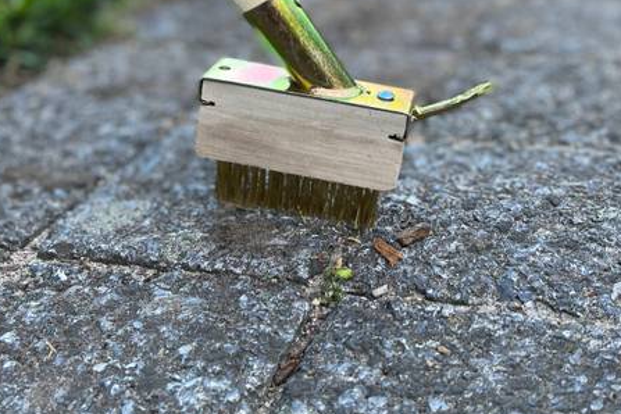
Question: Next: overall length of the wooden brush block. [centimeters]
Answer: 10.7 cm

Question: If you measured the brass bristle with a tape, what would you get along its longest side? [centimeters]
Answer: 8.9 cm

